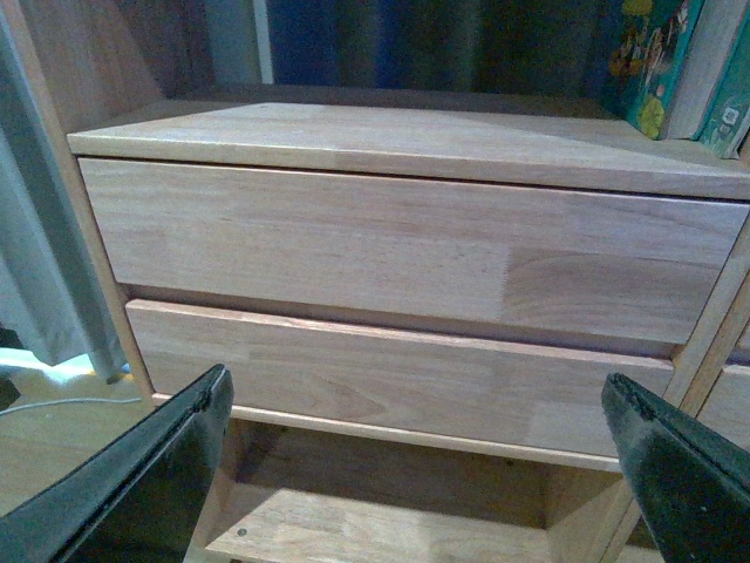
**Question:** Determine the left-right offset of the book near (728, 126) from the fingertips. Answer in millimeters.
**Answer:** 268 mm right

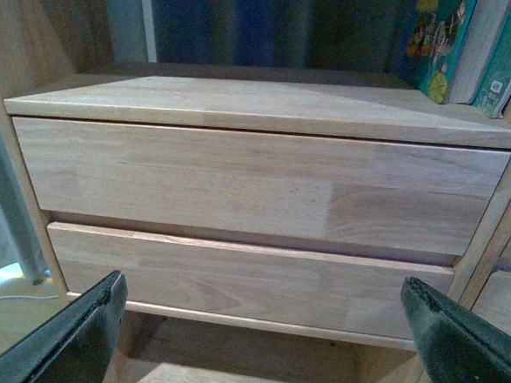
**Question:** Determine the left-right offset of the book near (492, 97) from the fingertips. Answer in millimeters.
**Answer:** 269 mm right

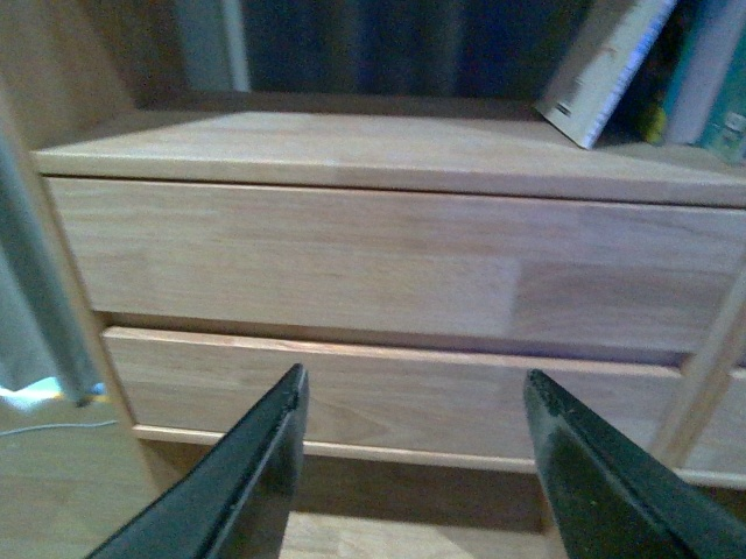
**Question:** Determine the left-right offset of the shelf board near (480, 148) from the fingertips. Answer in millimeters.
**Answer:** 82 mm right

